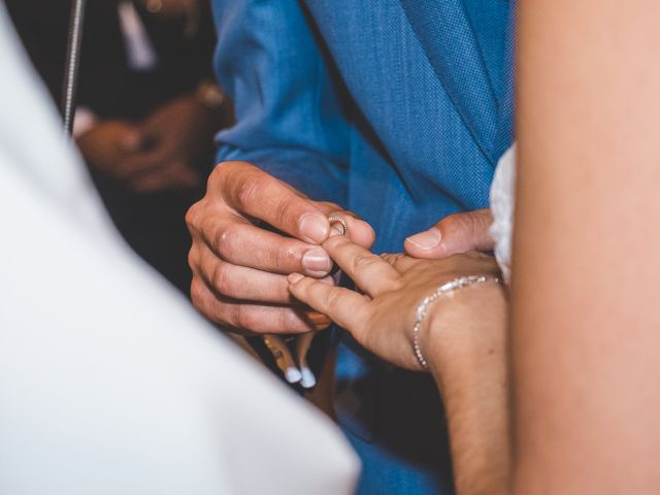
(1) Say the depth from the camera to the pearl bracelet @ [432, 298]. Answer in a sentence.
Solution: It's roughly 62.0 centimeters from the lens.
